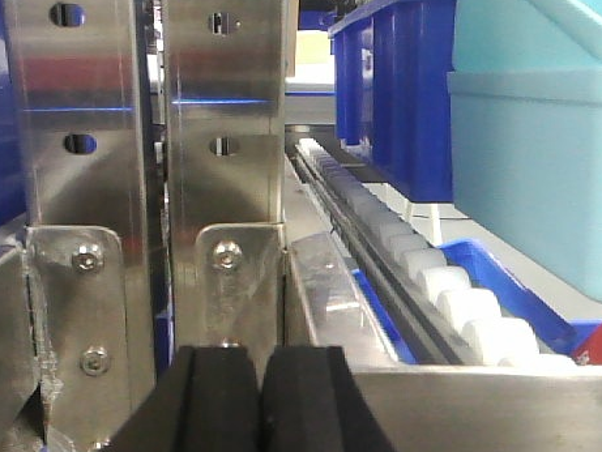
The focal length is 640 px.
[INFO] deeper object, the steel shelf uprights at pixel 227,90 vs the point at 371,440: the steel shelf uprights at pixel 227,90
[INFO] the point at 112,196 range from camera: 23.5 centimeters
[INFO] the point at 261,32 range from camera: 25.2 centimeters
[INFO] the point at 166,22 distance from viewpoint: 23.9 centimeters
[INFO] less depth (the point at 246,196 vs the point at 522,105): the point at 246,196
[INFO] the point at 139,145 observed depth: 23.6 centimeters
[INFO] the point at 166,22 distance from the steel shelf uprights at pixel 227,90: 3.4 centimeters
